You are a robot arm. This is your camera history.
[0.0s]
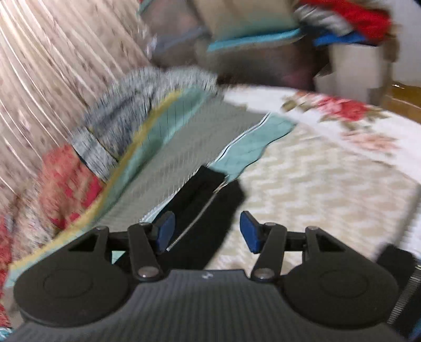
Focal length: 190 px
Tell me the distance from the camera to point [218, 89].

28.0 inches

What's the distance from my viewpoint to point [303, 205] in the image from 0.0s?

10.5 inches

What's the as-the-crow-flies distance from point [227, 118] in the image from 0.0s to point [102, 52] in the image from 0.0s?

40.0 inches

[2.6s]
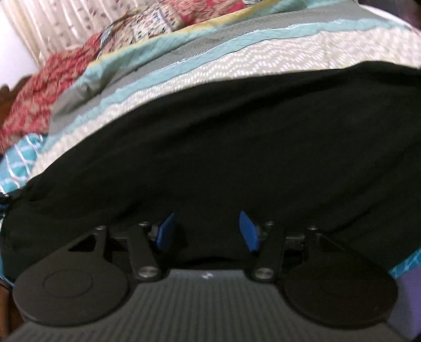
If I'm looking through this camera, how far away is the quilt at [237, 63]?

14.9 inches

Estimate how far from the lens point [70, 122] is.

27.8 inches

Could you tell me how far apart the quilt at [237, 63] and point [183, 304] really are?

17.1 inches

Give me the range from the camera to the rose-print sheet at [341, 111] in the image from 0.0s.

13.2 inches

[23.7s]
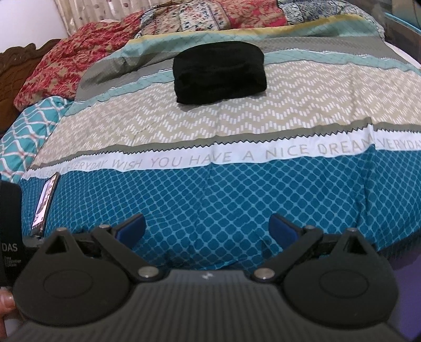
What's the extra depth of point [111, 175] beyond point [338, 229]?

6.3 inches

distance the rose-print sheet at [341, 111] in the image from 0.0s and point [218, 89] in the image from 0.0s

19.1 inches

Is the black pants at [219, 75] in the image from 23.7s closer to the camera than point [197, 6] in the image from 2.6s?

yes

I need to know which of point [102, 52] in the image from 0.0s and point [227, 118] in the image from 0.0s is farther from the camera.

point [102, 52] in the image from 0.0s

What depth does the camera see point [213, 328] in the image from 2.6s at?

1.4 inches

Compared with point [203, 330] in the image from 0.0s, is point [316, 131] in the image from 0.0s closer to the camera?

no

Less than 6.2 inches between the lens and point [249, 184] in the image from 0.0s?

no

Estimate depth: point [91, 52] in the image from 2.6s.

32.5 inches

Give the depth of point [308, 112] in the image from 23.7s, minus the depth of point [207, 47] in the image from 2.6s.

-9.1 inches

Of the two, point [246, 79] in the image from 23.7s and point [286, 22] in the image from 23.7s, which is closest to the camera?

point [246, 79] in the image from 23.7s

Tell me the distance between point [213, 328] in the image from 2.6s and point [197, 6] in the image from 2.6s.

32.8 inches

